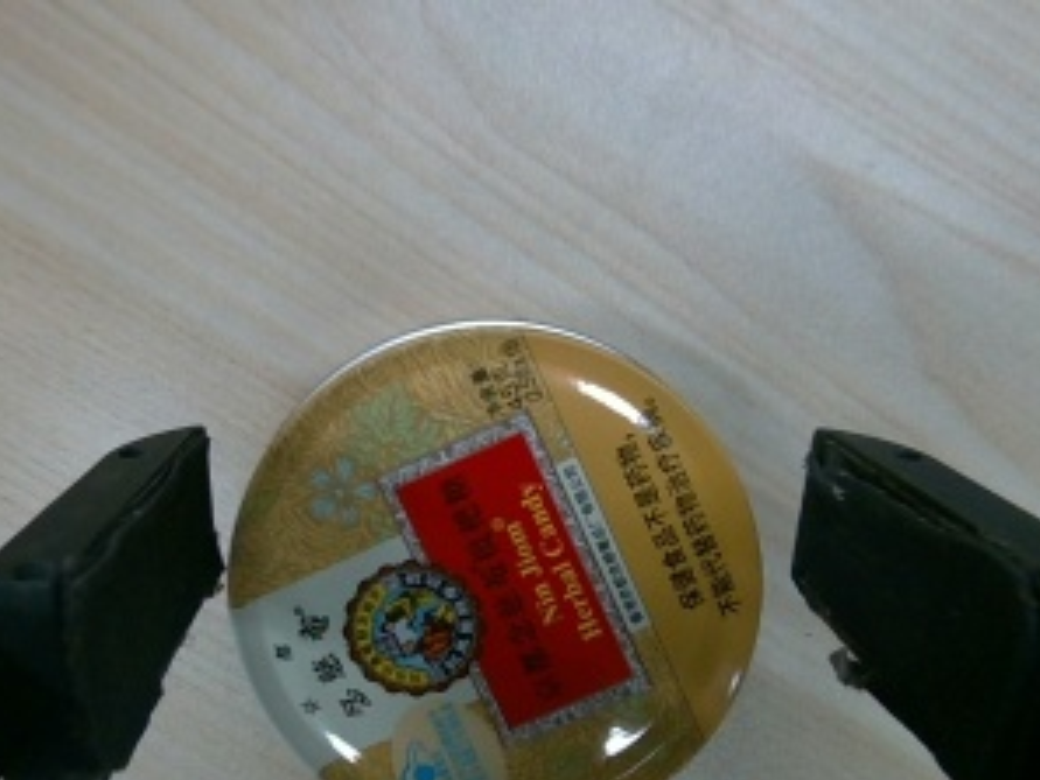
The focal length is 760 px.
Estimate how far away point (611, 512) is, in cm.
9.6
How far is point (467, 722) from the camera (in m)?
0.100
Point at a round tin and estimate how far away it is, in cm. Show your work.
Pixel: (495, 571)
Edge pixels: (311, 398), (678, 764)
Size in the image = sqrt((678 - 311)^2 + (764 - 398)^2) = 518 px
Physical size ≈ 6.8 cm
Distance = focal length * physical size / size in the image = 760 * 6.8 / 518 = 10.0 cm
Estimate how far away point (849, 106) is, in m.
0.113
